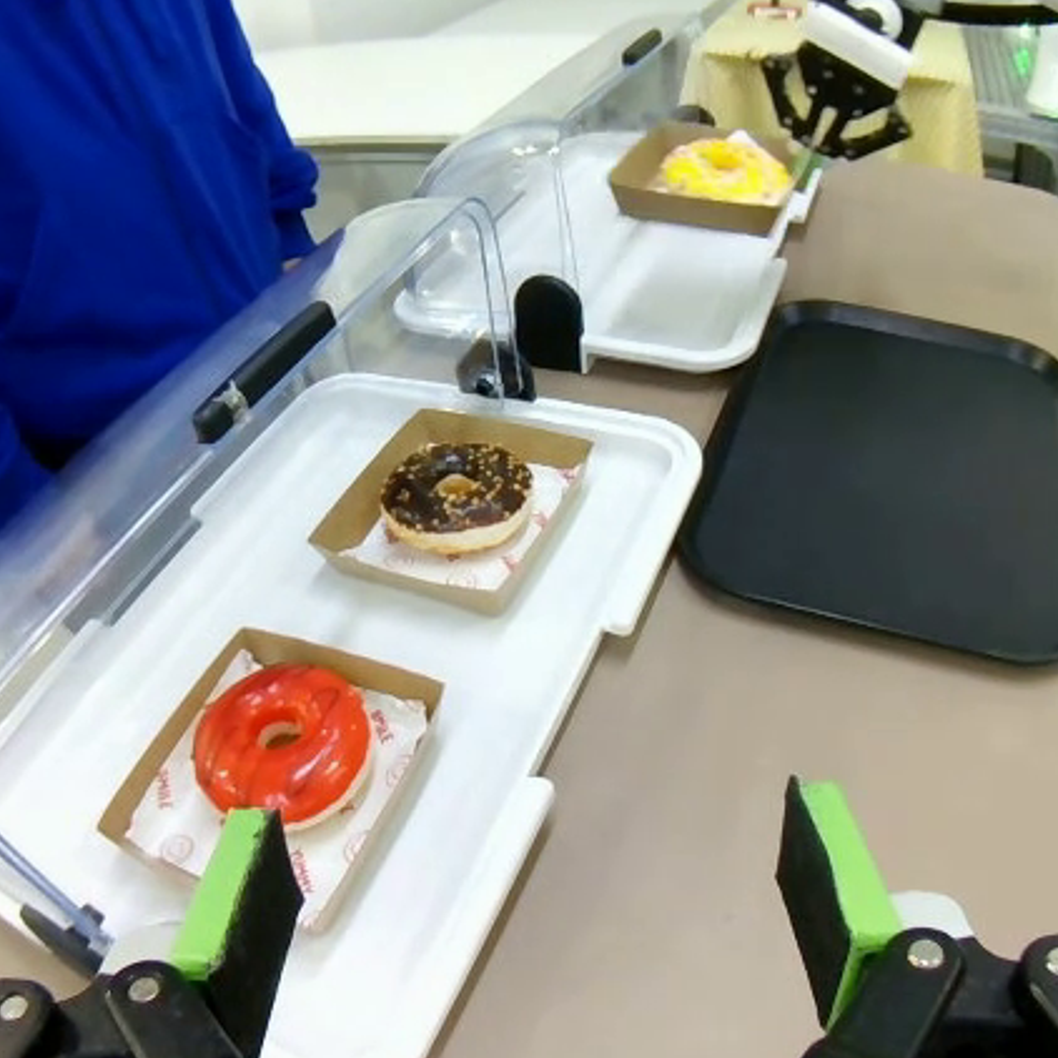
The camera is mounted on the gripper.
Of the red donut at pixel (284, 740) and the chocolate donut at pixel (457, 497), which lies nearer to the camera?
the red donut

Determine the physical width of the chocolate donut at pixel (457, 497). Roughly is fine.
approximately 9 cm

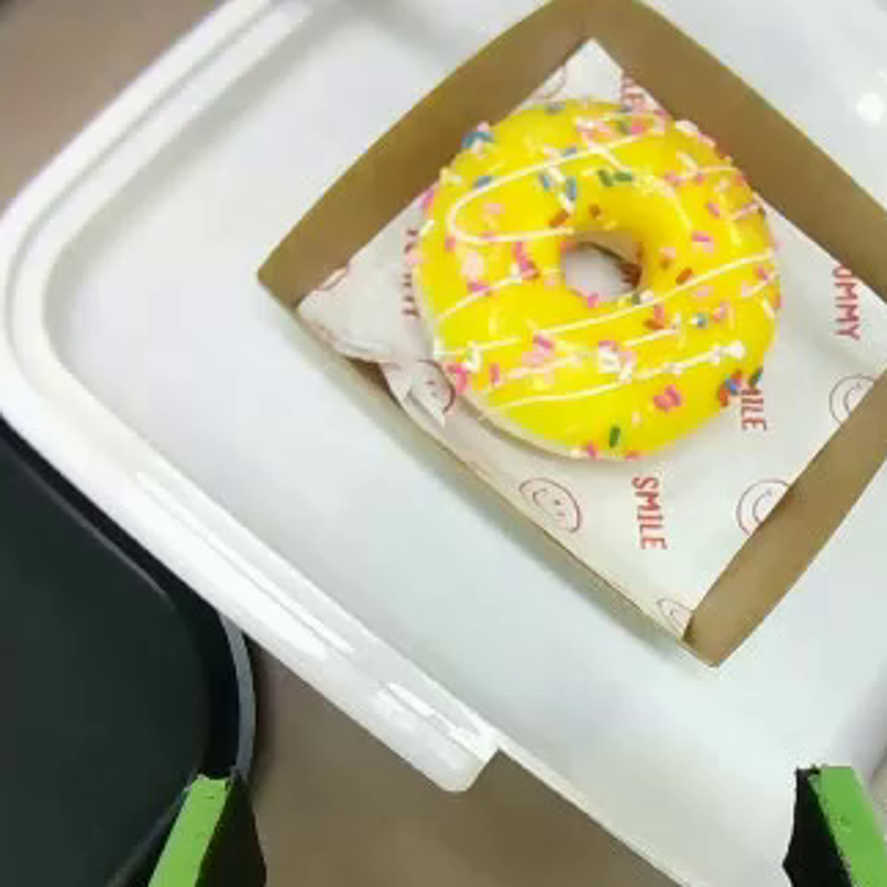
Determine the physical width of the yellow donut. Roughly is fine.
approximately 9 cm

